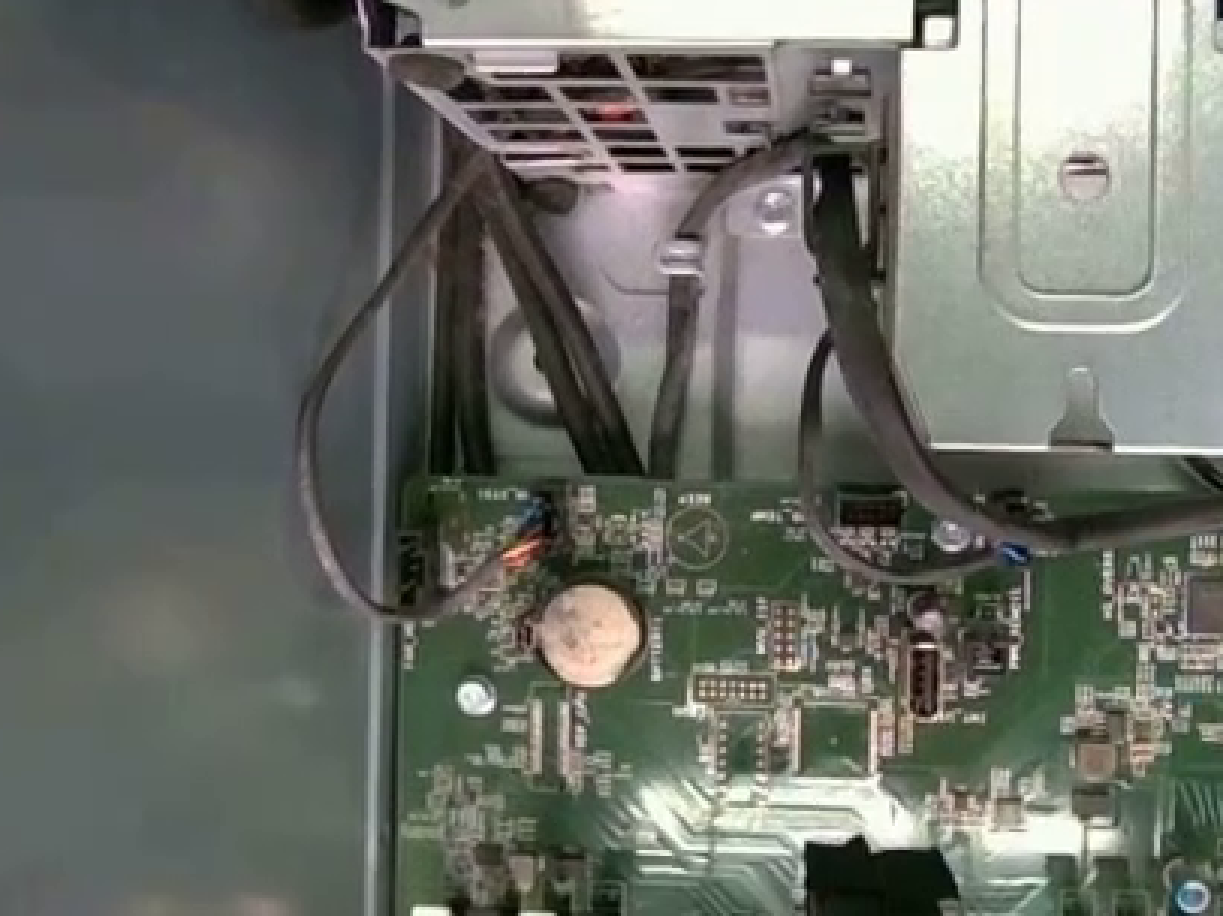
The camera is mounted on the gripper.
Let's figure out how wide the coin battery is.
Answer:
about 2.1 cm
What's the length of the vector from the coin battery at (591,628) to the metal drive cage at (1085,122)?
Answer:
about 13.5 cm
How far does the metal drive cage lie from the point of view of this shot?
Answer:
about 15.4 cm
